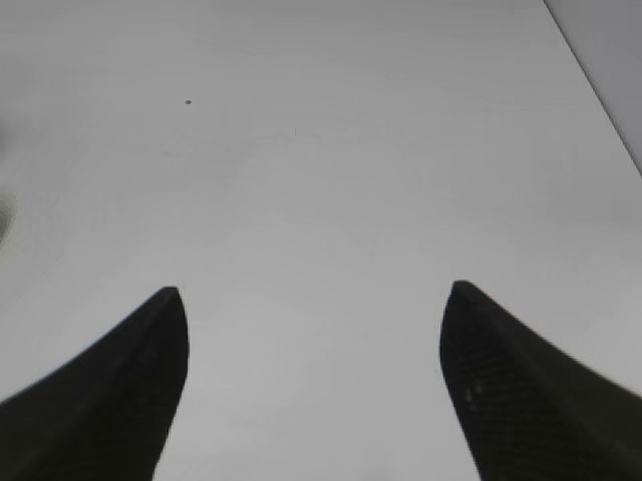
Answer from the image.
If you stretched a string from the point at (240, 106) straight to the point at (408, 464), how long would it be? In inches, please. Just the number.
13
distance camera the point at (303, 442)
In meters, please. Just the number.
0.29
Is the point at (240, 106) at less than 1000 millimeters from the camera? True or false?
True
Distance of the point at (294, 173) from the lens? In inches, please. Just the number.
16
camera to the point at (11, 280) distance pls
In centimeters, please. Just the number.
36
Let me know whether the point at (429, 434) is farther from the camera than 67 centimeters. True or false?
False
